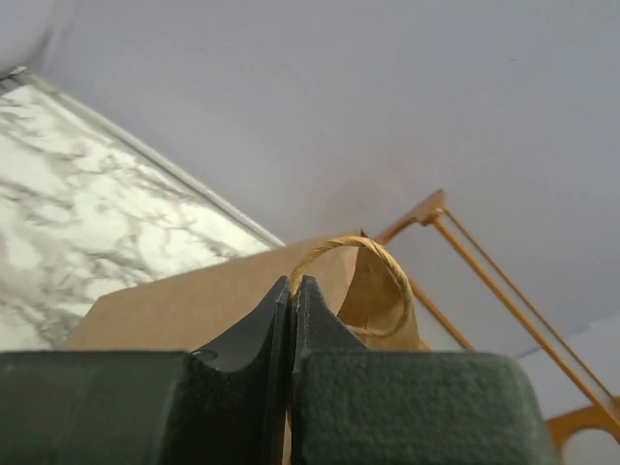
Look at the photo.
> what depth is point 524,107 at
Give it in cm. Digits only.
56.5
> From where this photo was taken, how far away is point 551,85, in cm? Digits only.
54.2
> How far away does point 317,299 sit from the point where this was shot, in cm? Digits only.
11.4
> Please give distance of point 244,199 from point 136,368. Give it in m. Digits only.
0.699
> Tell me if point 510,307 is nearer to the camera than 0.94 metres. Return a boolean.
true
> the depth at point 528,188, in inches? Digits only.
25.6
